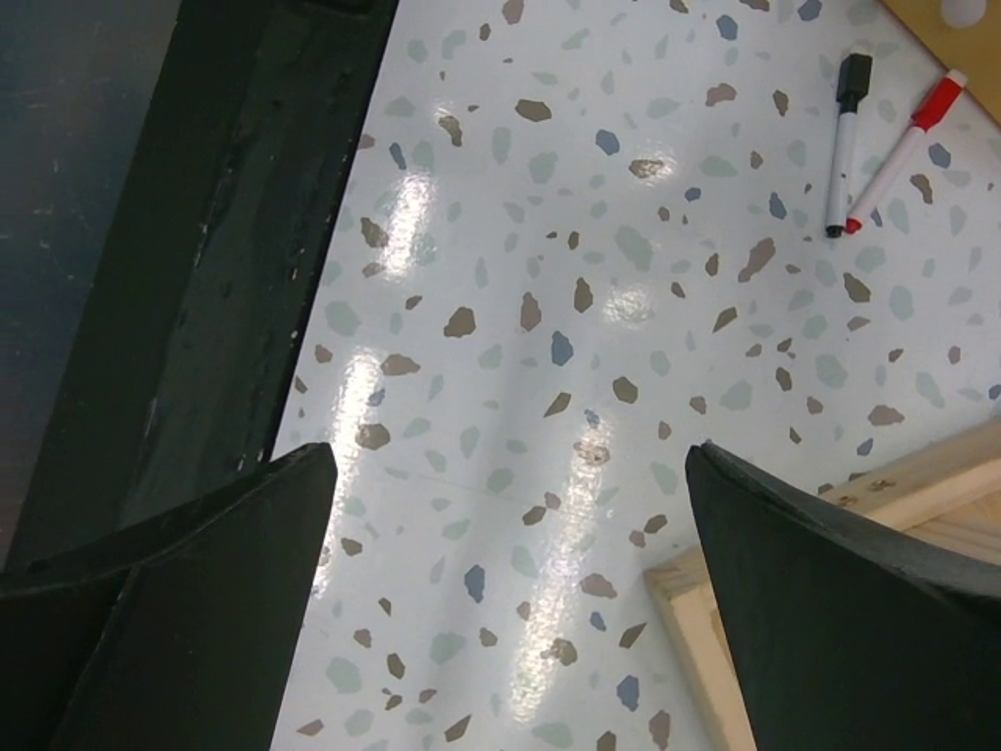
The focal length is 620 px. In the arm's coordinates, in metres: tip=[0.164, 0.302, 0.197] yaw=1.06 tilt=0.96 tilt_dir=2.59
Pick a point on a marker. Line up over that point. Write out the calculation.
Marker: at (950, 86)
Going straight down, the gripper lands at: (490, 445)
Gap right in the picture ≈ 0.259 m
Gap up in the picture ≈ 0.203 m
Picture right, in the arm's axes = (cos(yaw), sin(yaw)) = (cos(1.06), sin(1.06)) = (0.489, 0.872)
Picture up, in the arm's axes = (-sin(yaw), cos(yaw)) = (-0.872, 0.489)
Move = gap right × picture right + gap up × picture up = 0.259 × (0.489, 0.872) + 0.203 × (-0.872, 0.489) = (-0.050, 0.325) m
Target = tip + move = (0.164, 0.302) + (-0.050, 0.325) = (0.114, 0.627) m
Length of the move = √((-0.050)² + 0.325²) = 0.329 m
Lined up already (within 0.02 m)? 0.329 ≥ 0.02, so no
